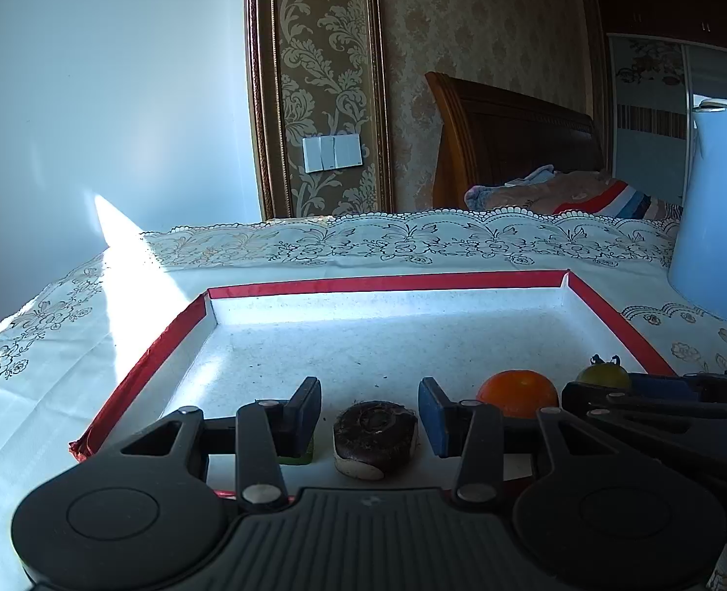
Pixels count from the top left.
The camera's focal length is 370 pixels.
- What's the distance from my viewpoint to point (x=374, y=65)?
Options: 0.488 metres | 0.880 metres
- 0.880 metres
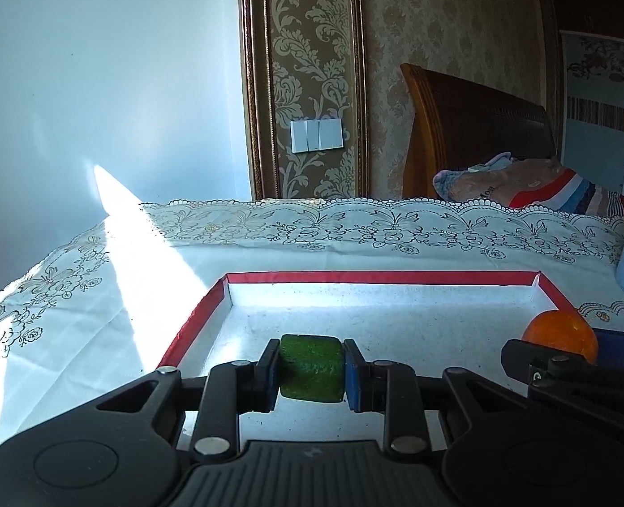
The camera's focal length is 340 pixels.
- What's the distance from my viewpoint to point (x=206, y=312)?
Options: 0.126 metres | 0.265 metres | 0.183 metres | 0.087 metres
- 0.265 metres
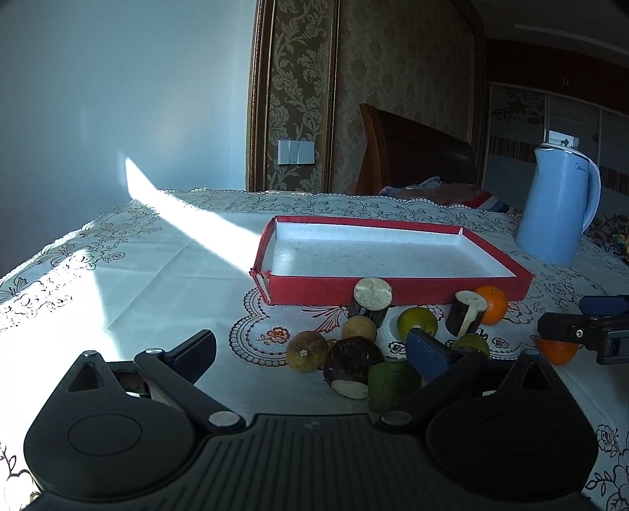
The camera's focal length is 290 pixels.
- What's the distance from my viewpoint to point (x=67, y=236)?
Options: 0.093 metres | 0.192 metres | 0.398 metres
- 0.398 metres
